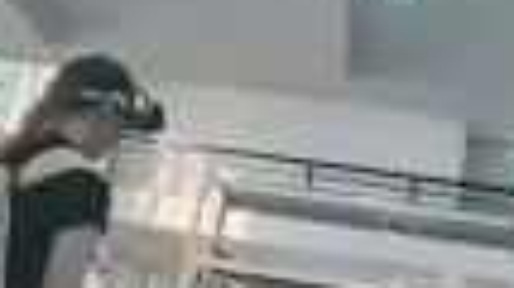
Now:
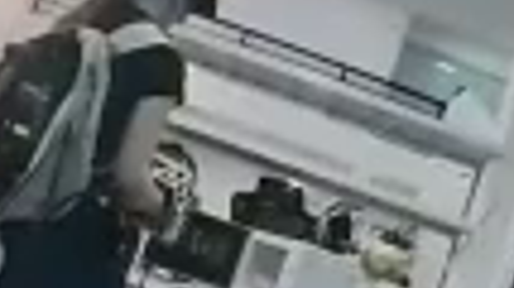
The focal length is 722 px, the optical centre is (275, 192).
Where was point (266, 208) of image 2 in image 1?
out of view
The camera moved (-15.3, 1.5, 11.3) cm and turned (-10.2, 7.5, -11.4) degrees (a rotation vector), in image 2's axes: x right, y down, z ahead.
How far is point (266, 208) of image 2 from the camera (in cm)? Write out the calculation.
Match in image 1: out of view, so can't triangulate
Depth by eye ≈ 392.1 cm
